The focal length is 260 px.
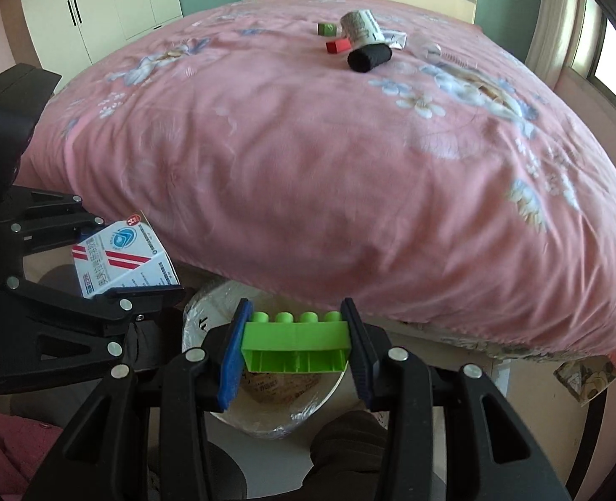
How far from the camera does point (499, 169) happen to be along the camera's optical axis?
177 mm

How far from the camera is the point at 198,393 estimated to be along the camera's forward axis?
62 mm

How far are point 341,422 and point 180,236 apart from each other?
45.0 cm

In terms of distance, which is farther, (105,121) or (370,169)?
(105,121)

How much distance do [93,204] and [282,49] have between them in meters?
0.372

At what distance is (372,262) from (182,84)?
0.301 m

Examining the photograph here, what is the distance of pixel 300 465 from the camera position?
0.459m

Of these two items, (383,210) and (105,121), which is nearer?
(383,210)

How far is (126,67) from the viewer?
14.98 inches

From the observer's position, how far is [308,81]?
0.228 m

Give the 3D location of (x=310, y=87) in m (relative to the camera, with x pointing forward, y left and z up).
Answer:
(0.219, -0.004, 0.161)

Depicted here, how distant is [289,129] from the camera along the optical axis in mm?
196

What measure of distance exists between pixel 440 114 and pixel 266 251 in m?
0.214

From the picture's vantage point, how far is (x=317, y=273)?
0.746 ft

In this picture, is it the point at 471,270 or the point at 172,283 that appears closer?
the point at 172,283

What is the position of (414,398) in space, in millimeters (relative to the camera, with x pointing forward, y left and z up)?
(55, -28, -39)

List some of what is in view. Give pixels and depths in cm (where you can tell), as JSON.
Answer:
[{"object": "red block", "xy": [337, 46], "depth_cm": 30.8}, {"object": "black cylinder", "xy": [369, 58], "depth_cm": 23.1}, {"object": "green toy brick", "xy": [297, 341], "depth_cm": 9.6}, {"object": "small carton", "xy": [394, 39], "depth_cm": 34.4}, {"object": "green block", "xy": [325, 29], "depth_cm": 37.1}, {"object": "lined waste bin", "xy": [272, 406]}]

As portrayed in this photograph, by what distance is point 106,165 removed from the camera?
229 mm
